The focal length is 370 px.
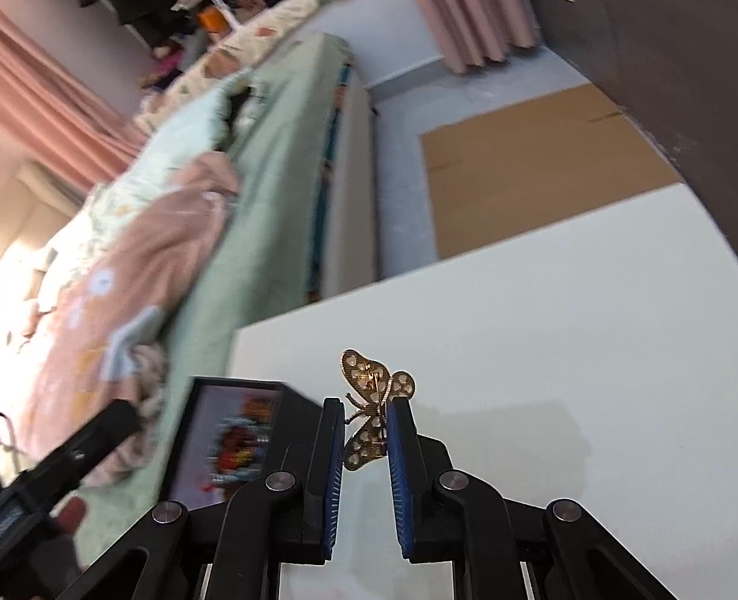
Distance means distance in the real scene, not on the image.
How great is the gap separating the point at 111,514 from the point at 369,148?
117.1cm

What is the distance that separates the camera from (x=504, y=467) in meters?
0.188

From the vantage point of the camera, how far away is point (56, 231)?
5.570ft

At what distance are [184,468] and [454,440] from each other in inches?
8.22

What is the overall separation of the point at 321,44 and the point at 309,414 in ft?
4.183

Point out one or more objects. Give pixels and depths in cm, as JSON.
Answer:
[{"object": "box", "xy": [301, 408], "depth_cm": 23.5}, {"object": "white table", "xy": [599, 354], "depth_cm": 19.2}, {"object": "butterfly brooch", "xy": [374, 411], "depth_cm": 13.0}]

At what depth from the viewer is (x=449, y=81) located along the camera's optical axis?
1.392 m

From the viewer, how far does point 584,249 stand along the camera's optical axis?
9.06 inches

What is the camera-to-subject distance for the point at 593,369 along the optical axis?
0.622 feet

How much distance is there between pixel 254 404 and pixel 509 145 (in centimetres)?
104.3

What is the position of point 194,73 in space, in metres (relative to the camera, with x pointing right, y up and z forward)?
(-0.816, 1.086, 1.383)

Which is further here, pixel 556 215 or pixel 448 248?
pixel 448 248

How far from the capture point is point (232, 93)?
0.824 m

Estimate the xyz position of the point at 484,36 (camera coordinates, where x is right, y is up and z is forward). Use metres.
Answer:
(0.456, 1.043, 1.146)

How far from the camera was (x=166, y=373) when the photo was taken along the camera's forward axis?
0.409 meters

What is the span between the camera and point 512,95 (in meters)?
1.125

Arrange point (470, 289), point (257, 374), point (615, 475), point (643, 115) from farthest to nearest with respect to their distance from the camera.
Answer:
1. point (643, 115)
2. point (257, 374)
3. point (470, 289)
4. point (615, 475)

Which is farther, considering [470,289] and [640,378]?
[470,289]
